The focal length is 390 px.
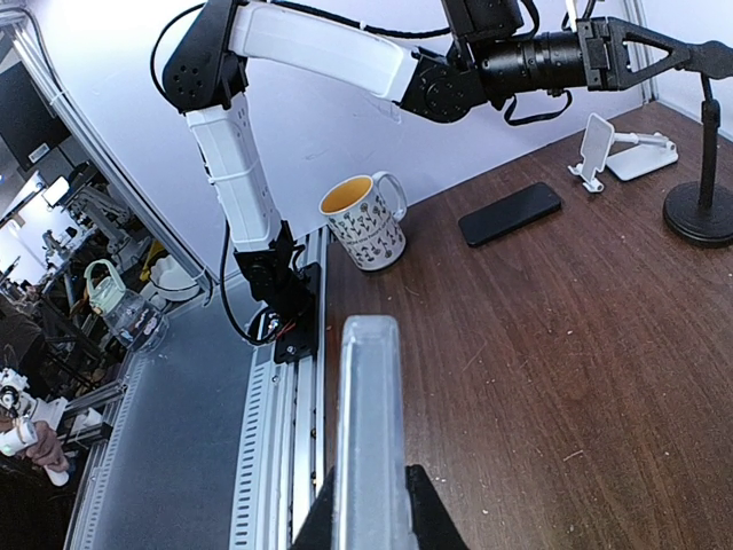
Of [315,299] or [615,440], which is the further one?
[315,299]

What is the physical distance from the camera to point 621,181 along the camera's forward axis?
1.531 feet

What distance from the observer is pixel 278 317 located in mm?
583

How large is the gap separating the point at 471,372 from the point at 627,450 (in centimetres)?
17.9

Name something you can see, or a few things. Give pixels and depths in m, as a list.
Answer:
- phone [511, 214]: 0.515 m

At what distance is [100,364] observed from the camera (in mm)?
2854

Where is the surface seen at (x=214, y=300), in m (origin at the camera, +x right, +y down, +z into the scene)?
(-0.328, 0.058, 0.765)

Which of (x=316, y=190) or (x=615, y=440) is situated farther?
(x=316, y=190)

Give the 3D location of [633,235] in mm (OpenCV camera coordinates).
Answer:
(317, -45, 396)

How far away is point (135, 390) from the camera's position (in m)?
0.68

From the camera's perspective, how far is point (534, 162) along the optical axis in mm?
596

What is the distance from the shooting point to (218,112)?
0.36m

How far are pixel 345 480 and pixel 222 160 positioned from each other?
41.5cm

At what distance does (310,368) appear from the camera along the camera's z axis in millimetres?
499

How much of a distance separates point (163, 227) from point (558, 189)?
0.72 m

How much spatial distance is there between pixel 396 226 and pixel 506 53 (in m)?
0.31

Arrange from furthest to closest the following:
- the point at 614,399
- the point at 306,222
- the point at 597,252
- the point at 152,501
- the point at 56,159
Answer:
the point at 56,159 > the point at 306,222 > the point at 152,501 > the point at 597,252 > the point at 614,399

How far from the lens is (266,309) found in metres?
0.64
